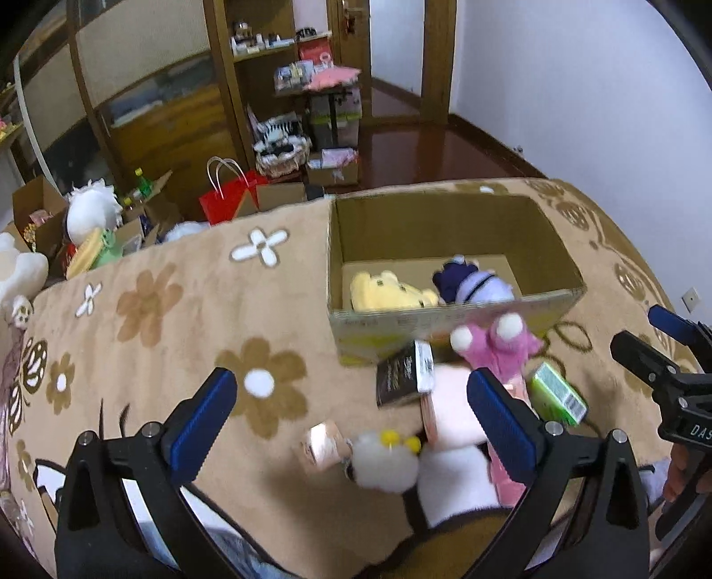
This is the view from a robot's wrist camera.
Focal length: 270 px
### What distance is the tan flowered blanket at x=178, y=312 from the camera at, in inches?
13.0 in

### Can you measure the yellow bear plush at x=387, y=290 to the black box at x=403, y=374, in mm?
86 mm

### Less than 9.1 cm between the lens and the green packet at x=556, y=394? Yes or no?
No

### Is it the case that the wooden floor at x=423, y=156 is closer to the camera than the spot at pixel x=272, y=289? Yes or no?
No

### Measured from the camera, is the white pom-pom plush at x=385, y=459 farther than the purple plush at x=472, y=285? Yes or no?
No

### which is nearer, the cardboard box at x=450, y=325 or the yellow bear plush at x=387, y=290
The cardboard box

